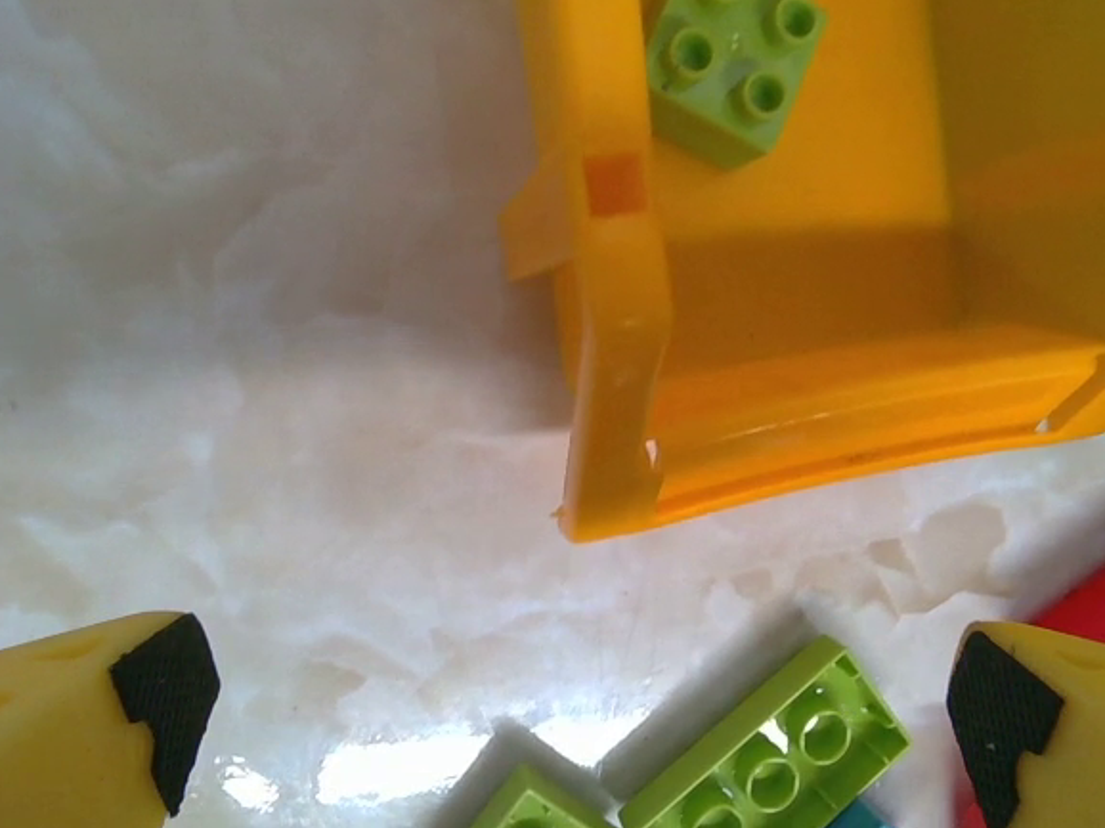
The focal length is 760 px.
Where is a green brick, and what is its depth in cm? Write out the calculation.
Pixel: (736, 50)
Endpoints: (654, 23), (796, 94)
Apparent span = sqrt((796 - 654)**2 + (94 - 23)**2) = 159 px
Actual span ~ 3.1 cm
Depth = focal length * actual span / apparent span = 760 * 3.1 / 159 = 14.8 cm
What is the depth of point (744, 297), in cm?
17.1
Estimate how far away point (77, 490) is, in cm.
14.5
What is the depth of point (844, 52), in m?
0.172
